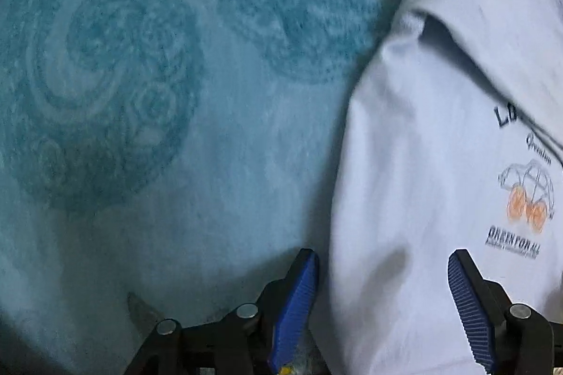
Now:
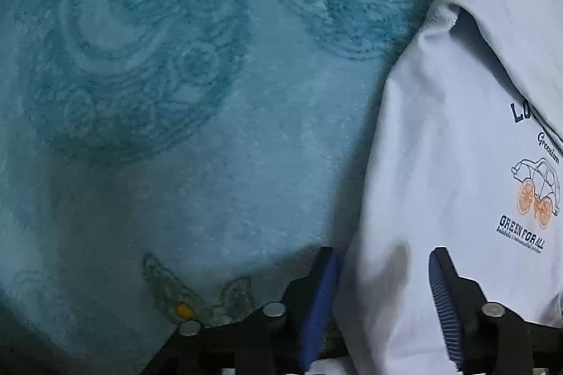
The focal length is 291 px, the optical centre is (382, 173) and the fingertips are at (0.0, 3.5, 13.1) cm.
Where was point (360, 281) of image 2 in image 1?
[337, 307]
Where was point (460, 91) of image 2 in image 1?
[433, 103]
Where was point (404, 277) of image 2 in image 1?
[384, 302]
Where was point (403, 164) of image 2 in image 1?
[374, 189]
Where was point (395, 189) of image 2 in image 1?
[368, 216]
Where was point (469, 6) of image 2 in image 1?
[436, 11]
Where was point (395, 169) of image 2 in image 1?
[365, 195]
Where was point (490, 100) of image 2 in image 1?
[470, 108]
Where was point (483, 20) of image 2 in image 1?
[454, 24]
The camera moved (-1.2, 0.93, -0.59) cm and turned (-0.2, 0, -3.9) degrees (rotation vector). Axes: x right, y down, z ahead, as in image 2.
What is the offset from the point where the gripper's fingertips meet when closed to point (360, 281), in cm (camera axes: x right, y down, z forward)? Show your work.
Match in image 1: (337, 307)
Lens distortion: too large to triangulate
Depth by eye ~ 11.5 cm
Right of the camera ~ -0.9 cm
Down from the camera ~ 4.5 cm
Offset = (right, down, depth) - fingertips = (-0.9, 4.5, 11.5) - (0.0, 3.5, 13.1) = (-0.9, 1.0, -1.6) cm
Would the fingertips close on that exact spot? yes
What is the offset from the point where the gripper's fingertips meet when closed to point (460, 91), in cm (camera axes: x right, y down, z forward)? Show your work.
Match in image 1: (433, 103)
Lens distortion: too large to triangulate
Depth by eye ~ 13.3 cm
Right of the camera ~ 3.8 cm
Down from the camera ~ -3.9 cm
Offset = (right, down, depth) - fingertips = (3.8, -3.9, 13.3) - (0.0, 3.5, 13.1) = (3.8, -7.4, 0.2) cm
Would the fingertips close on that exact spot? no
